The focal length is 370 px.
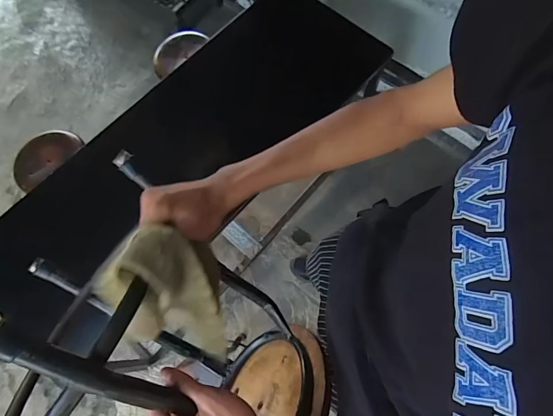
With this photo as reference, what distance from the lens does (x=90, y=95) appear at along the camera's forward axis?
70.67 inches

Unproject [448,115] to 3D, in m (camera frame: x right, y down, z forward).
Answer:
(0.176, -0.094, 0.380)

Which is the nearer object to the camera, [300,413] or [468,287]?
[468,287]

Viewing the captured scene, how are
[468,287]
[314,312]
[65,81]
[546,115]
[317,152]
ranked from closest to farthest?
[546,115] < [468,287] < [317,152] < [314,312] < [65,81]

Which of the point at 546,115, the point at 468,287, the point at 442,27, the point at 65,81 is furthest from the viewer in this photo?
the point at 65,81

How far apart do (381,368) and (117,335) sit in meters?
0.261

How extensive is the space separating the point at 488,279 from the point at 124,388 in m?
0.305

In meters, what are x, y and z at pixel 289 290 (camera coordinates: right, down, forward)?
(0.052, 0.332, 1.499)

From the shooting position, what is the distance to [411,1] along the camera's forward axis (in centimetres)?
125.7

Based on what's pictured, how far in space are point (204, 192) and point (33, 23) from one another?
212.3 cm

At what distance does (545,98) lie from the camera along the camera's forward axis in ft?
0.757

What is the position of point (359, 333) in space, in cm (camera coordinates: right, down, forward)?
(9.6, 14.6, 43.4)

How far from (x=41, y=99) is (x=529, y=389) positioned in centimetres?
213.1

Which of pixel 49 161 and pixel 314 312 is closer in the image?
pixel 49 161

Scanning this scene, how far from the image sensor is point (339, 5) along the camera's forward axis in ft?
4.590

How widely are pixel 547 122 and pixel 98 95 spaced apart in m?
1.939

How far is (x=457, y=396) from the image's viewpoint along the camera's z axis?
277mm

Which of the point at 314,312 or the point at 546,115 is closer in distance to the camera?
the point at 546,115

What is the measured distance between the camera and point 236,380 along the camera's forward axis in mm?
646

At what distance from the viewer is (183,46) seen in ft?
4.587

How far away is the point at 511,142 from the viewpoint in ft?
0.831

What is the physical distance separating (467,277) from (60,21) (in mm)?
2318

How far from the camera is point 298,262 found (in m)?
1.490
